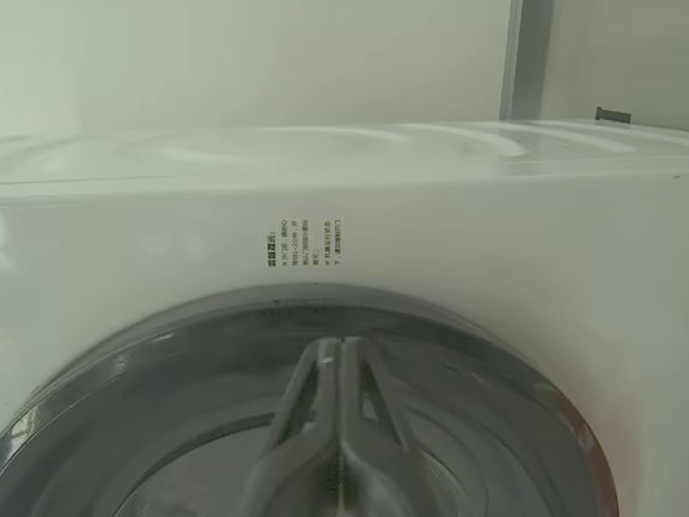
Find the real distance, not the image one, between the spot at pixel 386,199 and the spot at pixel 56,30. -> 68 cm
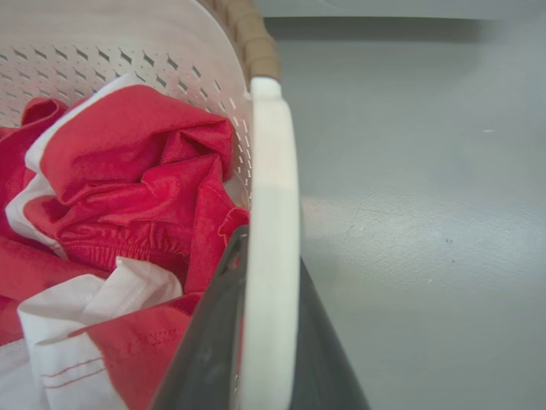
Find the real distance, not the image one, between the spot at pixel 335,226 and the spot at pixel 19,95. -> 24 cm
